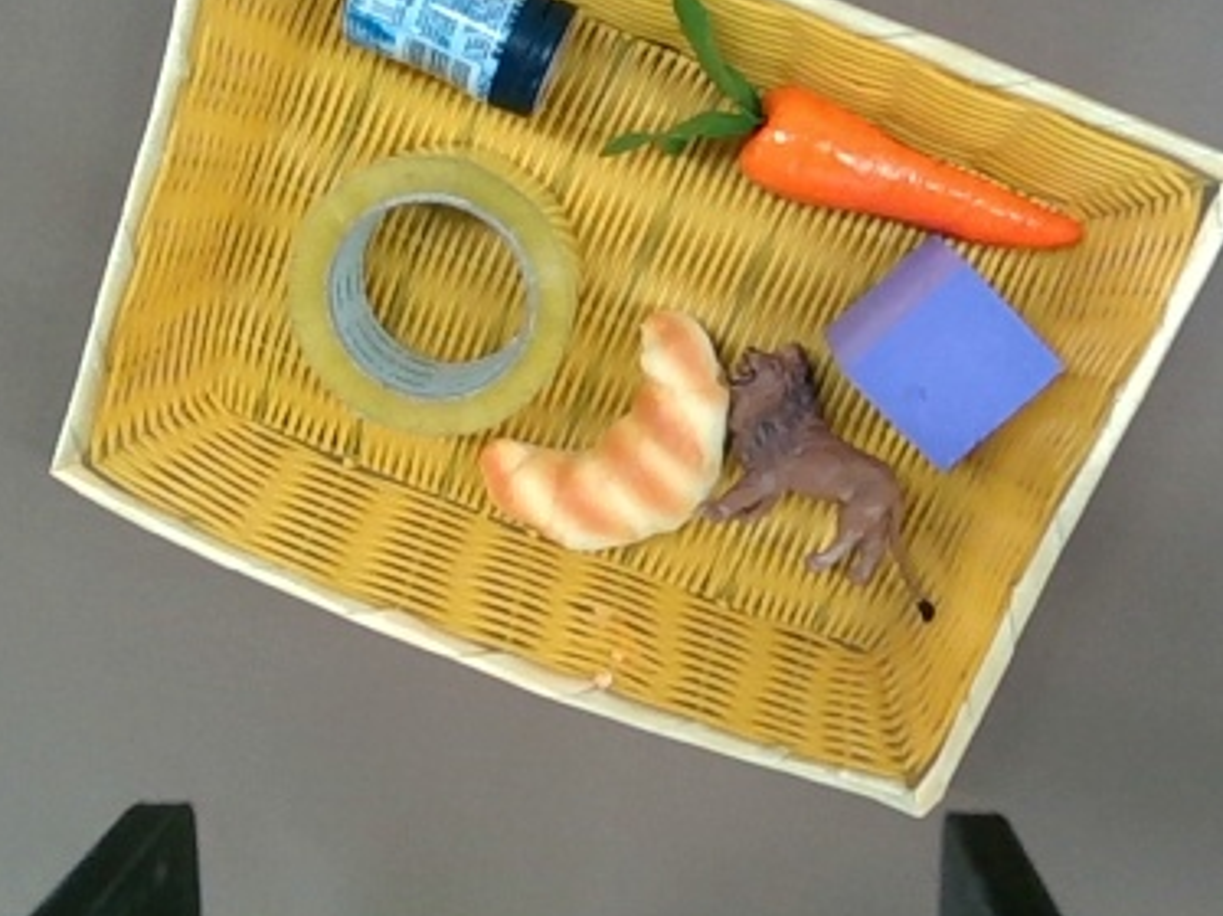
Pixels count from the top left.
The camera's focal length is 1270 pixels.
**how far is it the purple block near x=943, y=358 to the tape near x=407, y=390
Measure in centimetres. A rough figure will do. Leave out the unit.**
21

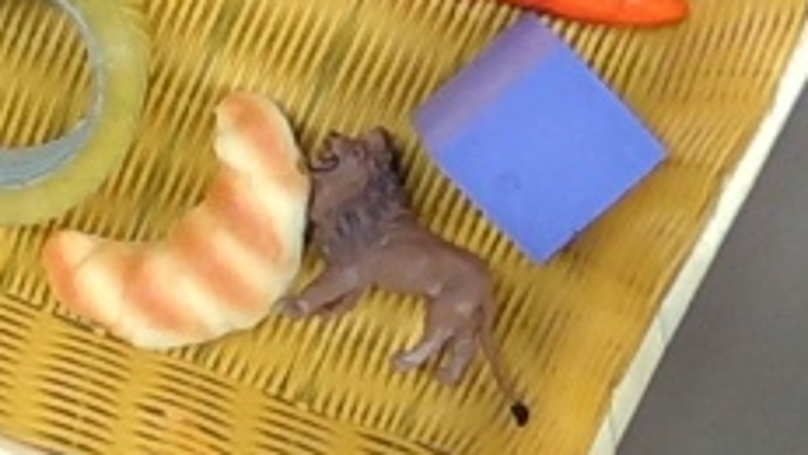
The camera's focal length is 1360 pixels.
**how far is it the purple block near x=529, y=134 to the basket near x=281, y=442
Measure in centimetres. A rough figure will do. Leave out the unit.**
17

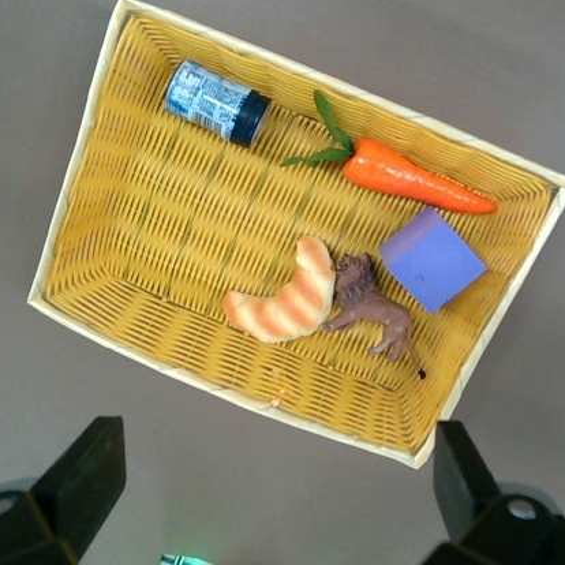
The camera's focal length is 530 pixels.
**how far is it the yellow basket near x=172, y=217 to the purple block near x=427, y=254
Measure in centimetres. A rough figure will do. Leave out the unit.**
24

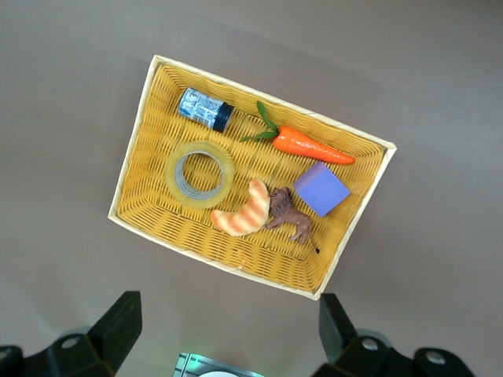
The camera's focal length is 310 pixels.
**how far is it the tape near x=191, y=196 to the toy carrot near x=291, y=140
Measure in centimetres. A rough figure will do. Leave out the unit.**
19

